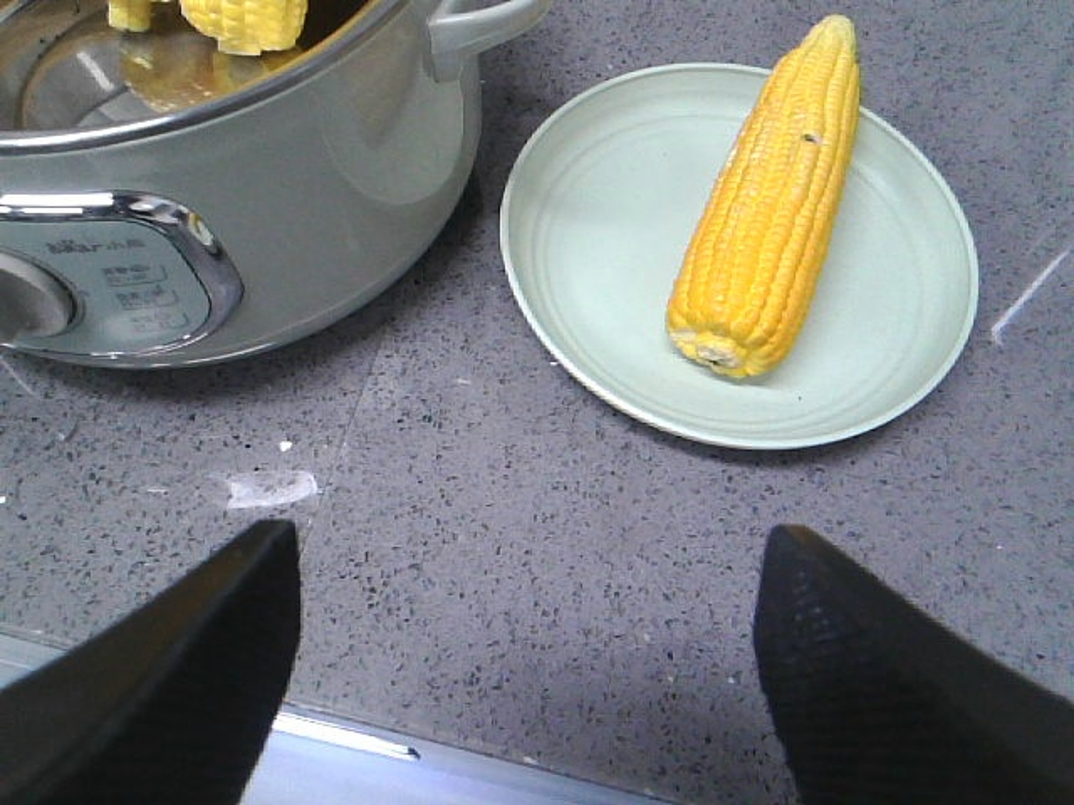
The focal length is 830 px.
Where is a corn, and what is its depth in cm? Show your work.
Pixel: (740, 301)
Endpoints: (720, 172), (834, 215)
Size in the image = √((834 - 720)² + (215 - 172)²) = 122 px
True size ≈ 4.8 cm
Distance from the camera = focal length · true size / size in the image = 830 · 4.8 / 122 = 32.7 cm
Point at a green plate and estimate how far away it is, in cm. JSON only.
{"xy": [609, 185], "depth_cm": 37.8}
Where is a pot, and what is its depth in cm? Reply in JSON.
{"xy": [207, 205], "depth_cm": 24.3}
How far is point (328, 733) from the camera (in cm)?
27.3
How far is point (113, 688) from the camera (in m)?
0.074
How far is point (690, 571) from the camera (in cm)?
30.5
